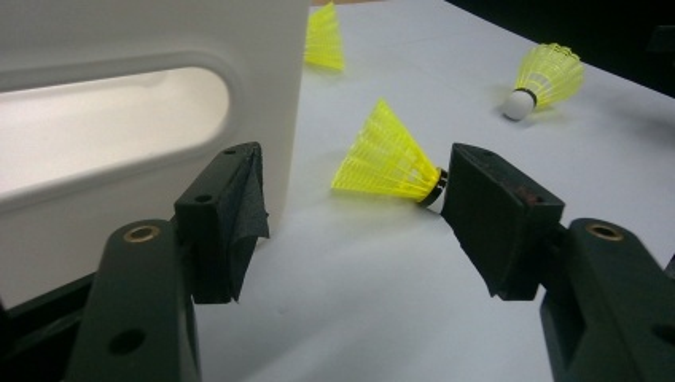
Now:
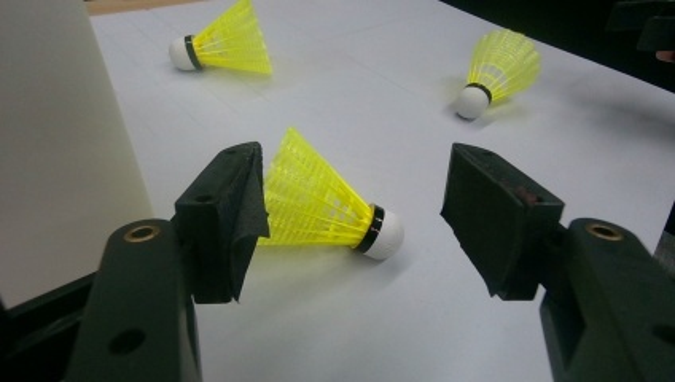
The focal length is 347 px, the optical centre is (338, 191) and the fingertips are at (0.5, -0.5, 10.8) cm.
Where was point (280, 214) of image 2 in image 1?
[359, 172]
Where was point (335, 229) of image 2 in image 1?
[404, 188]
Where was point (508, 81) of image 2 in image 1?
[553, 89]
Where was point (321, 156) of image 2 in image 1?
[401, 126]
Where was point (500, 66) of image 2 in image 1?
[546, 74]
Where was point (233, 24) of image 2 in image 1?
[318, 25]
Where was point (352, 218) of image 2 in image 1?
[418, 180]
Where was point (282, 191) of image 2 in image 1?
[363, 156]
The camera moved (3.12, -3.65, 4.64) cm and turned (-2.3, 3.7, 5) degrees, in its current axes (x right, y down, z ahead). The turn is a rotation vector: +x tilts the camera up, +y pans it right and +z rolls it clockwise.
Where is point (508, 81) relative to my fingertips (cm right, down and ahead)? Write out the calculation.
Match in image 1: (553, 89)
Lens distortion: small, but the parallax is too slight for a reliable depth
Depth by eye ≈ 30.2 cm
Right of the camera ≈ 15.0 cm
Down from the camera ≈ -9.6 cm
From the fingertips = (right, down, depth) - fingertips = (15.0, -9.6, 30.2) - (0.5, -0.5, 10.8) = (14.5, -9.1, 19.4) cm
Between the fingers? no
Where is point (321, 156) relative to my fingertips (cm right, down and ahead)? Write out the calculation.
Match in image 1: (401, 126)
Lens distortion: small
Without the rotation = (401, 126) rotated by (2.3, -3.7, -5) degrees = (372, 108)
Shift in x = 372 - 321 = 51 px
Pixels from centre = 372 - 338 = 34 px
Depth = (focal length * move right - pixels from centre * move ahead) / shift = (347 * 3.12 - 34 * 4.64) / 51 = (1082.64 - 157.76) / 51 = 924.88 / 51 = 18.1 cm
Right of the camera = (x - centre x) * depth / focal length = (321 - 338) * 18.1 / 347 = -0.9 cm
Down from the camera = (y - centre y) * depth / focal length = (156 - 191) * 18.1 / 347 = -1.8 cm
From the fingertips = (right, down, depth) - fingertips = (-0.9, -1.8, 18.1) - (0.5, -0.5, 10.8) = (-1.4, -1.3, 7.3) cm
Between the fingers? no
